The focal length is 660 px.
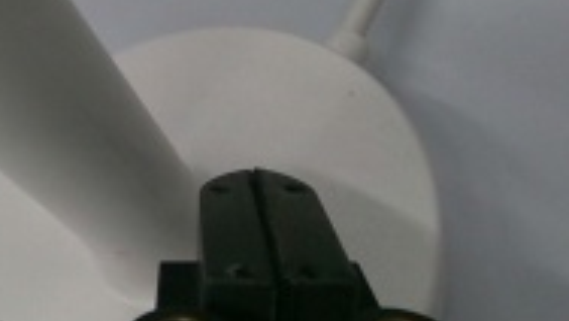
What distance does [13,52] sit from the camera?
6.7 centimetres

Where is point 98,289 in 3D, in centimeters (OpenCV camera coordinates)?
(-3.5, 2.4, 11.8)

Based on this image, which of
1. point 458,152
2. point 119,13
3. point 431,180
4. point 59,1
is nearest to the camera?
point 59,1

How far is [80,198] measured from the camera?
9.1 cm

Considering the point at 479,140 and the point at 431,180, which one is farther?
the point at 479,140

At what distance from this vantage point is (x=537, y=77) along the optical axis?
0.511 ft

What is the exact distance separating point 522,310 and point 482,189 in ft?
0.09

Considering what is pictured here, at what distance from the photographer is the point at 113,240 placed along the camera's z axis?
89mm

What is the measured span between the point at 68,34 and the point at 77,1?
141mm

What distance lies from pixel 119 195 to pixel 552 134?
9.7 cm

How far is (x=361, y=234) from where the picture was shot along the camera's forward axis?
0.373ft

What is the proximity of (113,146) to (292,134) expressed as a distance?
0.05 m

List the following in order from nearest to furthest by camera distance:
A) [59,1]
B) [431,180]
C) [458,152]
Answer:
[59,1], [431,180], [458,152]

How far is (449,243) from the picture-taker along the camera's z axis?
0.14 meters

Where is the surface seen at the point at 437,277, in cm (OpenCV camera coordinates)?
(2.4, 1.9, 11.0)

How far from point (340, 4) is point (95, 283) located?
0.10 metres

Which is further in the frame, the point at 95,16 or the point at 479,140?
the point at 95,16

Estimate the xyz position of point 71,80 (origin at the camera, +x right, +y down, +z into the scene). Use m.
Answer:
(-0.026, -0.010, 0.076)

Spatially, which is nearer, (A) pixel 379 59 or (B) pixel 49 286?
(B) pixel 49 286

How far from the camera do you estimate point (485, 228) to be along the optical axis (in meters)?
0.14

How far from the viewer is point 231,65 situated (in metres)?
0.14

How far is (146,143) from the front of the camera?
0.09 m

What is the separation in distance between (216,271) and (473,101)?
100mm
